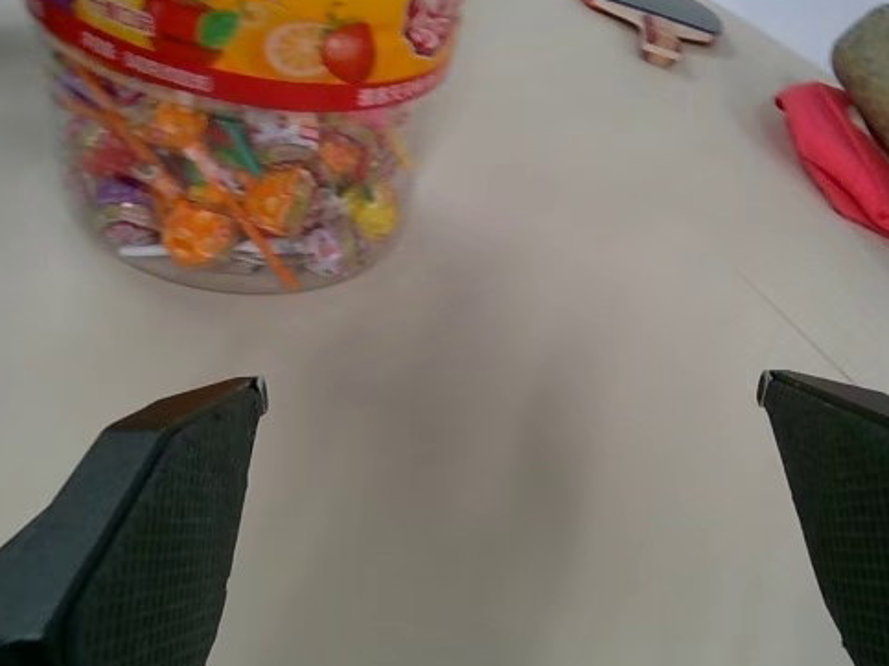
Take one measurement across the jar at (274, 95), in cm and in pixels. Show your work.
Real size ≈ 10.9 cm
Edges: (54, 95), (427, 95)
Size in the image = 427 - 54 = 373 px
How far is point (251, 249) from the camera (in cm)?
22.4
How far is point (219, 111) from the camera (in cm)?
19.5
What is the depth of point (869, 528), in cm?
7.6
